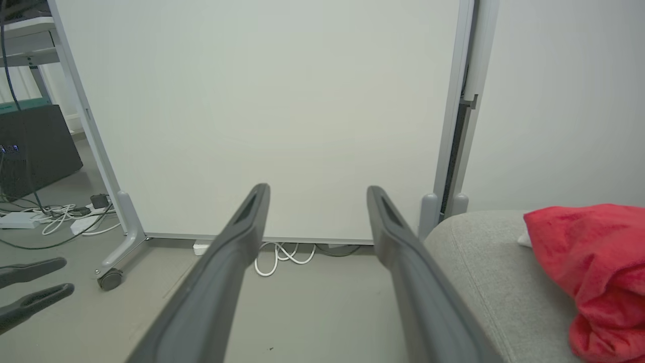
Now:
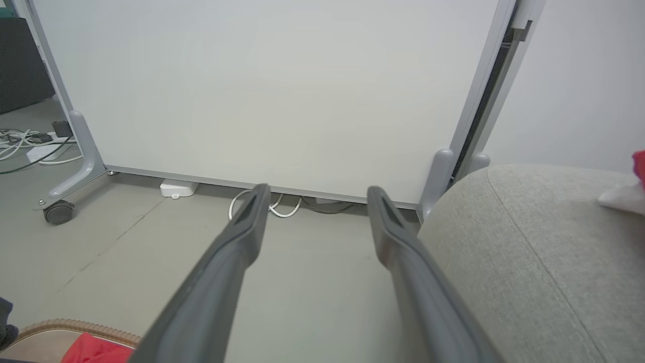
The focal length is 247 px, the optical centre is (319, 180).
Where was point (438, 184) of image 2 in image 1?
[429, 222]
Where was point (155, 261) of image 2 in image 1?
hidden
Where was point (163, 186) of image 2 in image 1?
[195, 246]
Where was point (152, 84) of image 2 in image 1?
[188, 167]
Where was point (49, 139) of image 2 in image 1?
[88, 211]
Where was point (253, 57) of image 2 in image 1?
[268, 141]
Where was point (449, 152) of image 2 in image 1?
[434, 196]
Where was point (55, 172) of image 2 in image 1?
[99, 242]
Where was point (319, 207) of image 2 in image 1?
[332, 252]
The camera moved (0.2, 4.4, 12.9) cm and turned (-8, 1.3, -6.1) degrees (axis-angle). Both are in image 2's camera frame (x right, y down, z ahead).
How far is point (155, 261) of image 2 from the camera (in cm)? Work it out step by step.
Match in image 1: hidden, so can't triangulate
Depth ~ 54.3 cm
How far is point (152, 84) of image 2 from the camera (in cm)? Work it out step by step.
Match in image 1: (188, 167)
Lens distortion: small
With the camera's turn undone = (188, 167) rotated by (8, -1.3, 6.1) degrees = (182, 117)
Disparity in y = 117 - 84 = 33 px
Pixels from centre = 117 - 180 = -63 px
Depth = (focal length * move down - pixels from centre * move ahead) / disparity = (247 * 4.4 - (-63) * 12.9) / 33 = (1086.8 - (-812.7)) / 33 = 1899.5 / 33 = 57.6 cm
